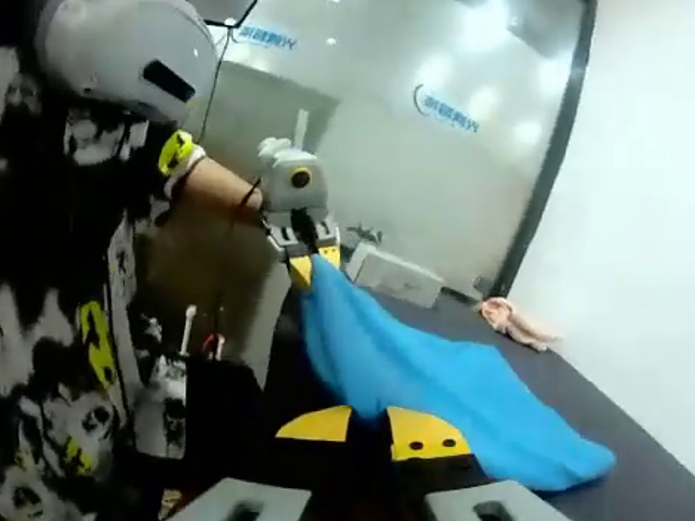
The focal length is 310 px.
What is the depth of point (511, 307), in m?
0.679
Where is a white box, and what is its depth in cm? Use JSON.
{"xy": [373, 269], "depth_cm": 58.6}
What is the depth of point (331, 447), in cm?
8.0
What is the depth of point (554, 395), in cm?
42.5
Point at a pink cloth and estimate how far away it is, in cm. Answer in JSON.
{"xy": [502, 315], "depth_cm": 69.1}
